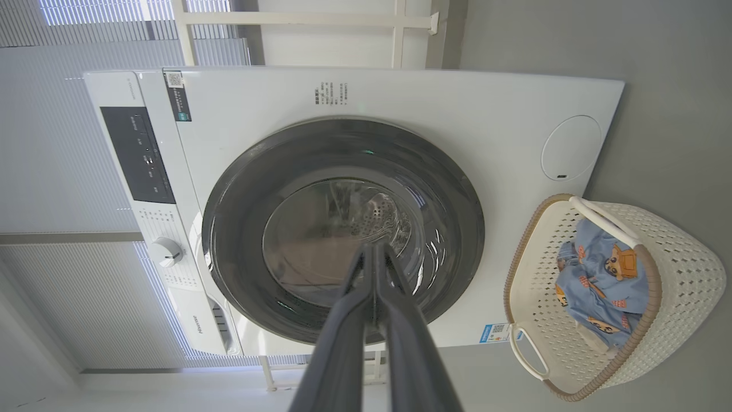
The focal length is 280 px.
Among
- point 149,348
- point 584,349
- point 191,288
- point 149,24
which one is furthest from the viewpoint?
point 149,348

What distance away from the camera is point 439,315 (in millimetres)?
560

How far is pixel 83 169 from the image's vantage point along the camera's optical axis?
1156 mm

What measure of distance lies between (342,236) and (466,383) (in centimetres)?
92.9

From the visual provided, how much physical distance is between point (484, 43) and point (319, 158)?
2.655 feet

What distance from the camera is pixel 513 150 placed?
44.0cm

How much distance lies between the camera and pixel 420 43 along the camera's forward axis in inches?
40.29

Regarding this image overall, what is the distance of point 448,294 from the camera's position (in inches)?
20.75

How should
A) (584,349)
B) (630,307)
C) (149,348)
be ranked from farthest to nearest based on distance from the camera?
(149,348)
(584,349)
(630,307)

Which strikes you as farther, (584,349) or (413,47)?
(413,47)

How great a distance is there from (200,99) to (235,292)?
31.8 centimetres

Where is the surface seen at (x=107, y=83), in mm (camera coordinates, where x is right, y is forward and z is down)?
(-351, 372, -162)

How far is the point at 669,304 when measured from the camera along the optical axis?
28.1cm

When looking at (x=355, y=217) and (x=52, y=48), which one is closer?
(x=355, y=217)

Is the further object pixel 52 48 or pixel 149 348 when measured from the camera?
pixel 149 348

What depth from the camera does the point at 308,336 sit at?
0.56m

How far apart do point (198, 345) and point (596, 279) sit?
759mm

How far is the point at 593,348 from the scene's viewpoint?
45.1cm

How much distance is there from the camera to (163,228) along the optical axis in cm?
47.4

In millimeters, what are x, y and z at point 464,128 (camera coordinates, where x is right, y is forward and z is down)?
(148, 417, -109)

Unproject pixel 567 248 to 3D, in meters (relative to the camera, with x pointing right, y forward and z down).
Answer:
(0.344, 0.471, 0.079)

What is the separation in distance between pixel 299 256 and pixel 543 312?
47.0 centimetres

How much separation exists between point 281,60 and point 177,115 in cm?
77.6
